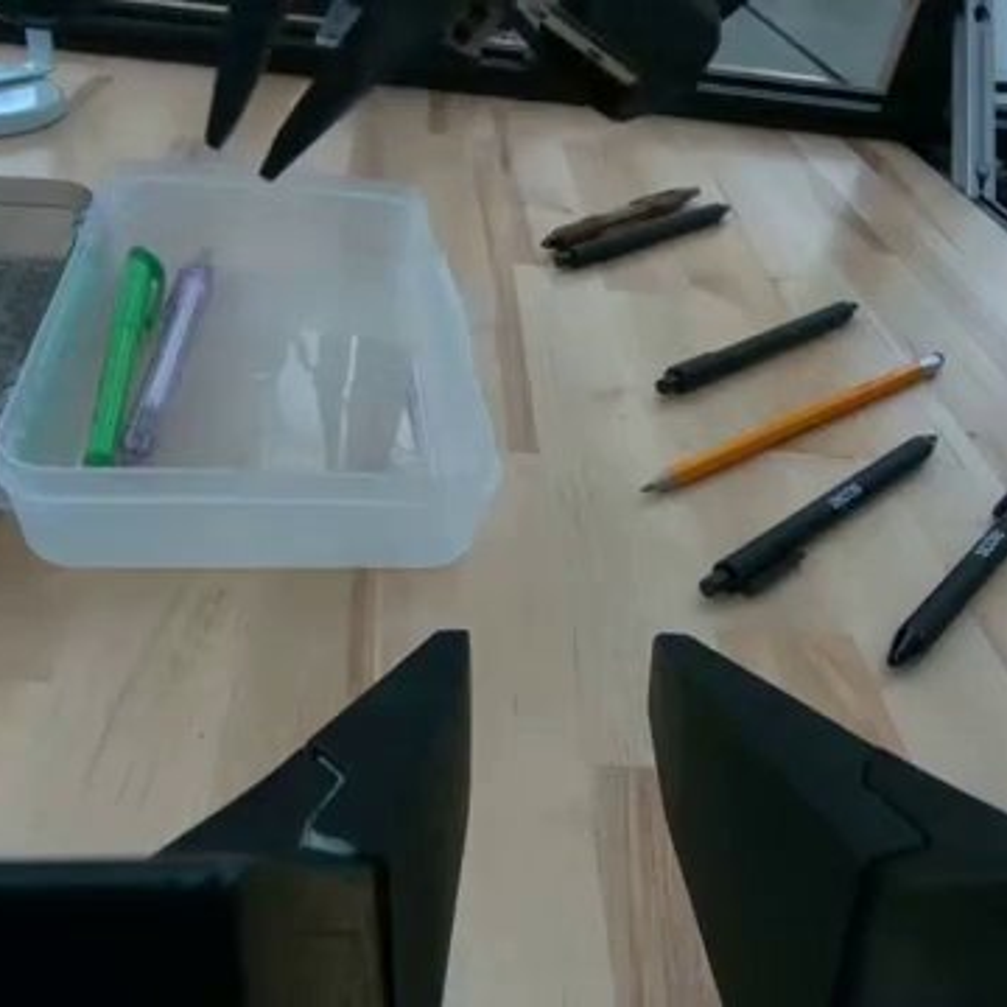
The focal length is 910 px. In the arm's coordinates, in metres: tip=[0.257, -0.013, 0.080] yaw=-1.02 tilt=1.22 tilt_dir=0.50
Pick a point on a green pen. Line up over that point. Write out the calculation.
Green pen: at (116, 356)
Going straight down, the gripper lands: below the picture
Gap right in the picture ≈ -0.129 m
Gap up in the picture ≈ 0.210 m
Picture right, in the arm's axes = (cos(yaw), sin(yaw)) = (cos(-1.02), sin(-1.02)) = (0.523, -0.852)
Picture up, in the arm's axes = (-sin(yaw), cos(yaw)) = (0.852, 0.523)
Move = gap right × picture right + gap up × picture up = -0.129 × (0.523, -0.852) + 0.210 × (0.852, 0.523) = (0.111, 0.220) m
Target = tip + move = (0.257, -0.013) + (0.111, 0.220) = (0.368, 0.207) m
Distance to move = √(0.111² + 0.220²) = 0.246 m
Lined up before the move (within 0.02 m)? 0.246 ≥ 0.02, so no
